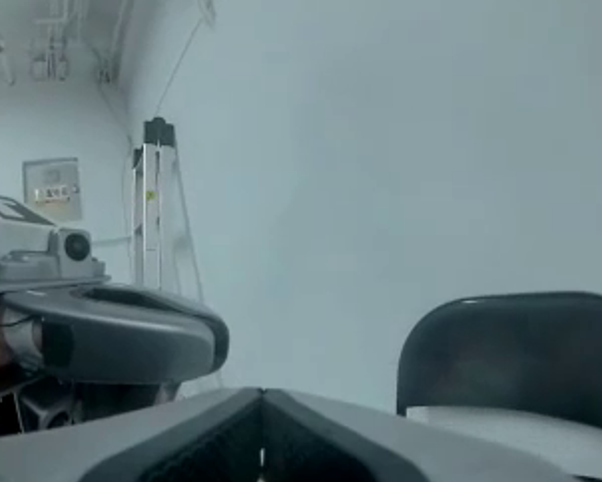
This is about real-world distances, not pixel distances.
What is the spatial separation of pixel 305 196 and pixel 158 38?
1506 mm

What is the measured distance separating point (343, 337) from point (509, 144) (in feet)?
1.830

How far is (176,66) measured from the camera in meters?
1.296

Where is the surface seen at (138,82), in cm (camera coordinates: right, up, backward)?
(-113.1, 113.7, -179.5)

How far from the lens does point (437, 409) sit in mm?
537

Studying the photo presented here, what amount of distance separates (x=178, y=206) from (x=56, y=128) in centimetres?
151.3

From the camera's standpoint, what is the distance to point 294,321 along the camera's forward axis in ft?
2.953

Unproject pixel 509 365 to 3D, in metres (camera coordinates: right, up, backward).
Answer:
(0.339, -0.198, -0.422)

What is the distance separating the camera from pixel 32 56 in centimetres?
167.4

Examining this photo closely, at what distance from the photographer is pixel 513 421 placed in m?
0.427

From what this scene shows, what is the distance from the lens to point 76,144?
1.935m

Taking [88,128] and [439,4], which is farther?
[88,128]

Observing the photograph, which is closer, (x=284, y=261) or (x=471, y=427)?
(x=471, y=427)

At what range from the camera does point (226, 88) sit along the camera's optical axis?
999 millimetres

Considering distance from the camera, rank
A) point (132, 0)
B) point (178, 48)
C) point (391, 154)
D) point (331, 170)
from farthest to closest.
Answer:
point (132, 0) > point (178, 48) > point (331, 170) > point (391, 154)

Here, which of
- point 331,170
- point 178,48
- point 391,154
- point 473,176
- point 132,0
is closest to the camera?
point 473,176

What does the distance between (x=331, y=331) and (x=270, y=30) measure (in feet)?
2.870

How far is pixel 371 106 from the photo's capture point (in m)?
0.586

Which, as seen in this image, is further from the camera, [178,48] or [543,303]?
[178,48]

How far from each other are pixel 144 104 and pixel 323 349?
1883mm

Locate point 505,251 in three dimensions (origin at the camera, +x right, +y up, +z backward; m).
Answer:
(0.327, -0.018, -0.440)

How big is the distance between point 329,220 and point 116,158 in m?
2.180

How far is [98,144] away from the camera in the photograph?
80.49 inches
